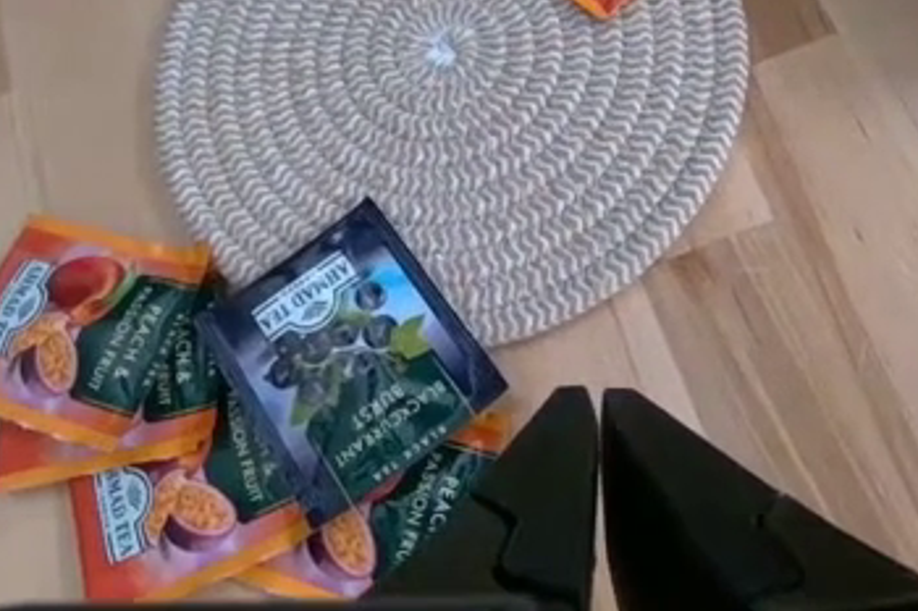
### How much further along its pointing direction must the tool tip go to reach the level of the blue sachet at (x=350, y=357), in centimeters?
Roughly 12.5 centimeters.

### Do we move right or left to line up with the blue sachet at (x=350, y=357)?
Confirmed: left.

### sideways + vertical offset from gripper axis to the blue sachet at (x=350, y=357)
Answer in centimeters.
Move 6.1 centimeters left and 5.3 centimeters down.

